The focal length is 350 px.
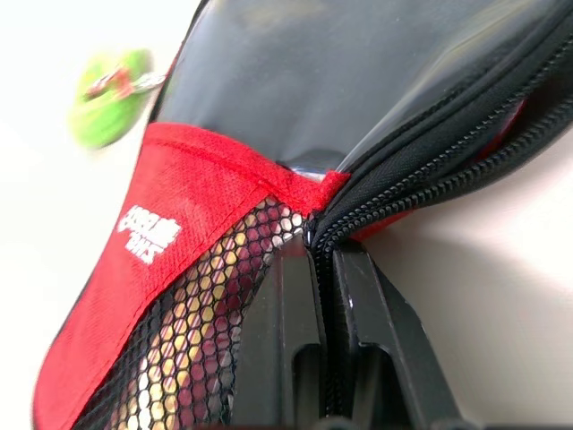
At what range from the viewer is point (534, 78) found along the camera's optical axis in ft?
0.220

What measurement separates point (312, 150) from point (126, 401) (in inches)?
3.70

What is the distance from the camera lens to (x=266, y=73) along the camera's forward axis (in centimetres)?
12.5

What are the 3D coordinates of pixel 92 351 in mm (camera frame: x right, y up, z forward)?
(-66, -48, 122)

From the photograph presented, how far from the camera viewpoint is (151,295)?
11.0 centimetres

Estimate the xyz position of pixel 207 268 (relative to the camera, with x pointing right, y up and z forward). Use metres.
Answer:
(-0.022, -0.016, 0.104)

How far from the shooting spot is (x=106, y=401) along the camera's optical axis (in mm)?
109

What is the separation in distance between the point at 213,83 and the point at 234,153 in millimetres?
40

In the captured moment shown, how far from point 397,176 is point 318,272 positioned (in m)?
0.028

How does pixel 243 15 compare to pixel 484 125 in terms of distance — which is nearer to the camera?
pixel 484 125

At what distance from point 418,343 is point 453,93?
0.049m

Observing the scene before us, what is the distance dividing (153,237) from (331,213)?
0.066 m

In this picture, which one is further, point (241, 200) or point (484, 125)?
point (241, 200)

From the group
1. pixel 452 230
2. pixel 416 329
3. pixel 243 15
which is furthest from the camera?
pixel 243 15

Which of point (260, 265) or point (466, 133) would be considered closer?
point (466, 133)

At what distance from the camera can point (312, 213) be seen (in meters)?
0.091

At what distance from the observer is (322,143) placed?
0.110 meters

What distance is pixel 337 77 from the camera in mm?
111

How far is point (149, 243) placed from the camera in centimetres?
11.9

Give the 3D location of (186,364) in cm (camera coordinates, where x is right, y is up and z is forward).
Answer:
(-2.6, -4.1, 9.7)

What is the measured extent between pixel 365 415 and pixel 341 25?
108 mm

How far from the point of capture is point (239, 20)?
0.439 feet

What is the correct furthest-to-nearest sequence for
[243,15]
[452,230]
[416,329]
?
1. [243,15]
2. [452,230]
3. [416,329]
